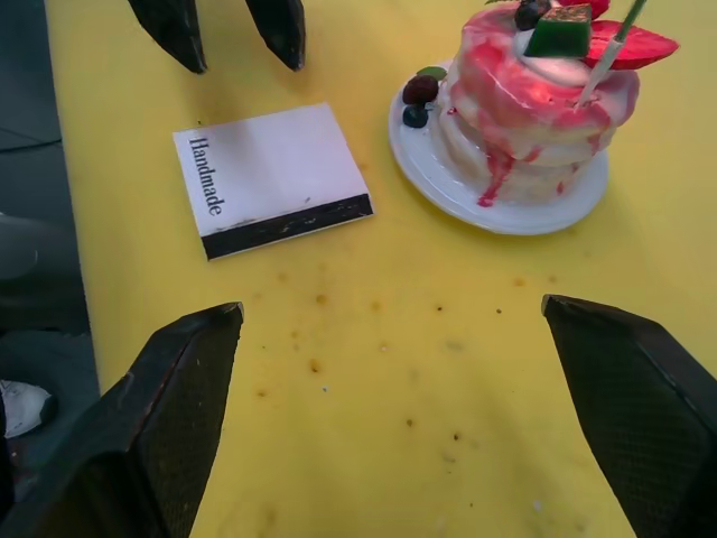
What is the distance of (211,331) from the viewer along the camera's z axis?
8.2 cm

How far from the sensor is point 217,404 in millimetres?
89

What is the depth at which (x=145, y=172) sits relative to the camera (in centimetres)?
22.2

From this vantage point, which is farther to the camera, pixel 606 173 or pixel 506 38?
pixel 606 173

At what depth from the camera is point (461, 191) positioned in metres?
0.22

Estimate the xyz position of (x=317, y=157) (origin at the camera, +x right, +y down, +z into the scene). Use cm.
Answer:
(-2.0, -5.8, 23.1)

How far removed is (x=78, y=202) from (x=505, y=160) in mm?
202

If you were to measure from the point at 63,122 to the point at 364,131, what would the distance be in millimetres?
161

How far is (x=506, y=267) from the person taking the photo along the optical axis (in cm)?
21.9

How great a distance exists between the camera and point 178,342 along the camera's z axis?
0.244ft

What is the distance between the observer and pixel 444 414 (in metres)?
0.18

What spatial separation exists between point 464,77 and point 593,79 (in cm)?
5.3

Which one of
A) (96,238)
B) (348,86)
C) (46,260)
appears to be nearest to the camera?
(96,238)

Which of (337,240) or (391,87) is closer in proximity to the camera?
(337,240)

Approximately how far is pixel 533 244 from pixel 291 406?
14.4 cm

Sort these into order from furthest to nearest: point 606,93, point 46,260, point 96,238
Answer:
point 46,260 > point 96,238 > point 606,93

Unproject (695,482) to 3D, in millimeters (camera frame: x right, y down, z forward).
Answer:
(47, 29, 60)

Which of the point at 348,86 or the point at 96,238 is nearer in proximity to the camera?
the point at 96,238

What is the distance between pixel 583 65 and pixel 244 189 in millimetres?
157

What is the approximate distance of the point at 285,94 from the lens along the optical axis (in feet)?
0.83

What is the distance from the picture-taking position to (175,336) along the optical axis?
76 mm

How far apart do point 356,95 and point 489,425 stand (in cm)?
19.1

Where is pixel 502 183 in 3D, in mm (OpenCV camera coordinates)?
(69, -40, 206)
